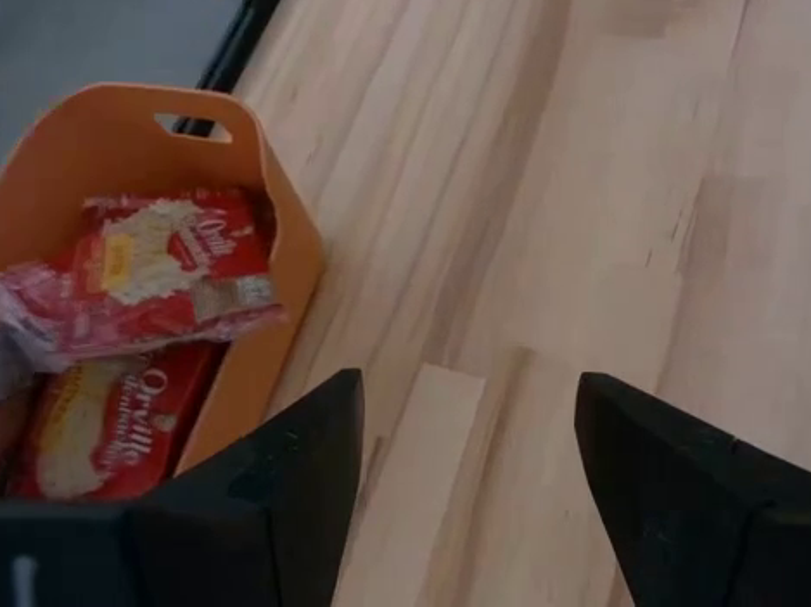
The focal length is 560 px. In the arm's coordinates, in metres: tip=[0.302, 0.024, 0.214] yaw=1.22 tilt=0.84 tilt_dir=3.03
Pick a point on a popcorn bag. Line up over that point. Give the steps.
Popcorn bag: at (135, 210)
Going straight down, the gripper lands at: (549, 511)
Offset right in the image ≈ -0.240 m
Offset up in the image ≈ 0.179 m
Image right, in the arm's axes = (cos(yaw), sin(yaw)) = (cos(1.22), sin(1.22)) = (0.344, 0.939)
Image up, in the arm's axes = (-sin(yaw), cos(yaw)) = (-0.939, 0.344)
Move = offset right × image right + offset up × image up = -0.240 × (0.344, 0.939) + 0.179 × (-0.939, 0.344) = (-0.251, -0.164) m
Goal = tip + move = (0.302, 0.024) + (-0.251, -0.164) = (0.051, -0.140) m
Distance to move = √((-0.251)² + (-0.164)²) = 0.300 m
Lined up to begin with (within 0.02 m)? 0.300 ≥ 0.02, so no
